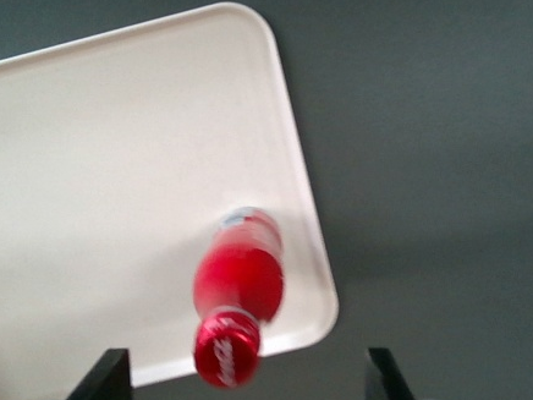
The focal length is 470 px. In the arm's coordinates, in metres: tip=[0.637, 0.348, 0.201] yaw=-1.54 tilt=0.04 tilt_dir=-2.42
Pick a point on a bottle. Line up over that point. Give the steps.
Bottle: pixel (236, 297)
Where the gripper would land: (248, 284)
Gap right in the picture: about -0.005 m
Gap up in the picture: about -0.005 m
Picture right, in the arm's axes = (cos(yaw), sin(yaw)) = (cos(-1.54), sin(-1.54)) = (0.031, -1.000)
Picture up, in the arm's axes = (-sin(yaw), cos(yaw)) = (1.000, 0.031)
Move = gap right * picture right + gap up * picture up = -0.005 * (0.031, -1.000) + (-0.005) * (1.000, 0.031) = (-0.005, 0.005) m
New position = tip + move = (0.637, 0.348) + (-0.005, 0.005) = (0.632, 0.353) m
Length of the move = sqrt((-0.005)^2 + 0.005^2) = 0.007 m
Lined up before moving (within 0.02 m)? 0.007 < 0.02, so yes
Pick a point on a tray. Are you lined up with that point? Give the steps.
Tray: pixel (95, 187)
Where the gripper would land: (248, 284)
Gap right in the picture: about -0.118 m
Gap up in the picture: about 0.034 m
Picture right, in the arm's axes = (cos(yaw), sin(yaw)) = (cos(-1.54), sin(-1.54)) = (0.031, -1.000)
Picture up, in the arm's axes = (-sin(yaw), cos(yaw)) = (1.000, 0.031)
Move = gap right * picture right + gap up * picture up = -0.118 * (0.031, -1.000) + 0.034 * (1.000, 0.031) = (0.030, 0.119) m
New position = tip + move = (0.637, 0.348) + (0.030, 0.119) = (0.667, 0.467) m
Length of the move = sqrt(0.030^2 + 0.119^2) = 0.123 m
Lined up (within 0.02 m)? 0.123 >= 0.02, so no
